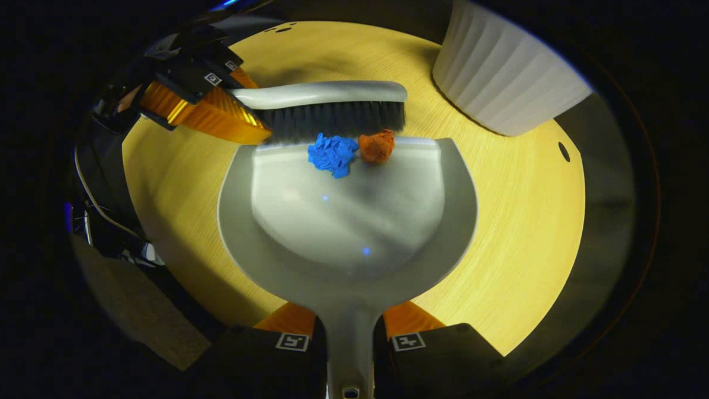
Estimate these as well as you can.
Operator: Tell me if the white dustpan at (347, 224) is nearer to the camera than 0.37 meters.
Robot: Yes
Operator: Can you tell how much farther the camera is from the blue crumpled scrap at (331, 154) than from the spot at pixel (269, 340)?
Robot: My estimate is 0.111 meters.
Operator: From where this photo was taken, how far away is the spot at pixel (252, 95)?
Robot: Around 0.115 meters.
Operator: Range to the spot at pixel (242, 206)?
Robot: The depth is 0.152 meters.
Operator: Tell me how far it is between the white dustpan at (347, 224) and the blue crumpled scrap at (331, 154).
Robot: Around 0.074 meters.
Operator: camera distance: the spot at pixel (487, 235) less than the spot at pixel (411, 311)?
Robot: No
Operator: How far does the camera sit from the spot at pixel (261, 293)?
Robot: Around 0.173 meters.
